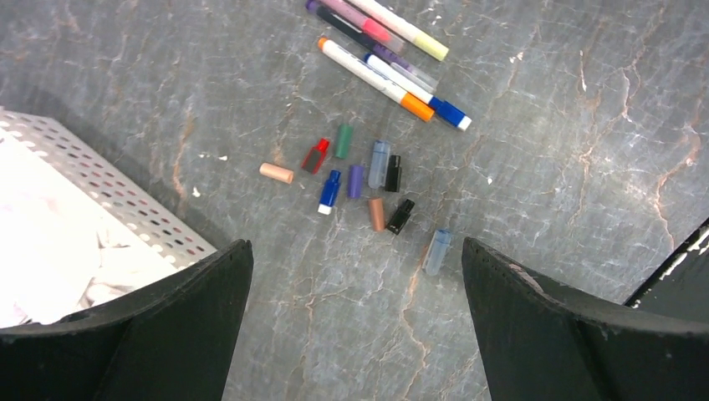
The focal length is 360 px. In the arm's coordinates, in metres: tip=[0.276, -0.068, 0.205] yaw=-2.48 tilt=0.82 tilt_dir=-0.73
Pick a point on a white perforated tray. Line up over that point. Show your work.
White perforated tray: pixel (45, 137)
Where the gripper would land: (395, 205)
Error right in the image ≈ -0.325 m
Error up in the image ≈ 0.066 m
Image right, in the arm's axes = (cos(yaw), sin(yaw)) = (cos(-2.48), sin(-2.48)) = (-0.789, -0.614)
Image up, in the arm's axes = (-sin(yaw), cos(yaw)) = (0.614, -0.789)
Move = error right × image right + error up × image up = -0.325 × (-0.789, -0.614) + 0.066 × (0.614, -0.789) = (0.297, 0.147) m
Target = tip + move = (0.276, -0.068) + (0.297, 0.147) = (0.573, 0.079) m
Length of the move = √(0.297² + 0.147²) = 0.331 m
Lined up to begin with (within 0.02 m)? 0.331 ≥ 0.02, so no
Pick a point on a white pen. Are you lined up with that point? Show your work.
White pen: pixel (446, 110)
Where the gripper would land: (395, 205)
Error right in the image ≈ 0.046 m
Error up in the image ≈ 0.085 m
Image right, in the arm's axes = (cos(yaw), sin(yaw)) = (cos(-2.48), sin(-2.48)) = (-0.789, -0.614)
Image up, in the arm's axes = (-sin(yaw), cos(yaw)) = (0.614, -0.789)
Move = error right × image right + error up × image up = 0.046 × (-0.789, -0.614) + 0.085 × (0.614, -0.789) = (0.016, -0.095) m
Target = tip + move = (0.276, -0.068) + (0.016, -0.095) = (0.292, -0.163) m
Length of the move = √(0.016² + (-0.095)²) = 0.096 m
Lined up (within 0.02 m)? 0.096 ≥ 0.02, so no
